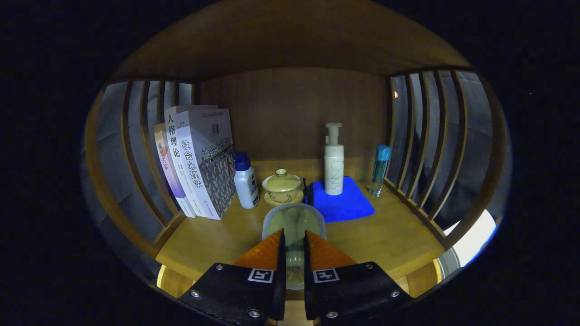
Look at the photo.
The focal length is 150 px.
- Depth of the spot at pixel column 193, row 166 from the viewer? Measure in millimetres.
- 215 millimetres
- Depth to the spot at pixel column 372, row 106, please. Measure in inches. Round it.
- 13 inches
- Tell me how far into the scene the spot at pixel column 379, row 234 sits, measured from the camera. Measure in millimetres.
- 214 millimetres
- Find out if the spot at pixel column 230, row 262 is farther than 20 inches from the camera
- No
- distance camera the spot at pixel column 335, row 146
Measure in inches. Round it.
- 12 inches
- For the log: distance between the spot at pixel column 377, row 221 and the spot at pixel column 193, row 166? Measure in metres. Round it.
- 0.37 metres
